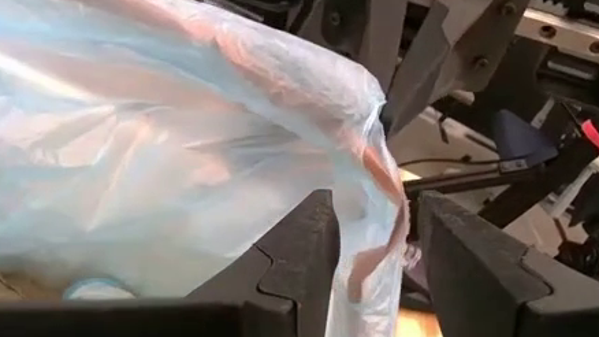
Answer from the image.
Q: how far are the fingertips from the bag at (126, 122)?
Measured at the fingertips, my distance to the bag at (126, 122) is 0.148 metres.

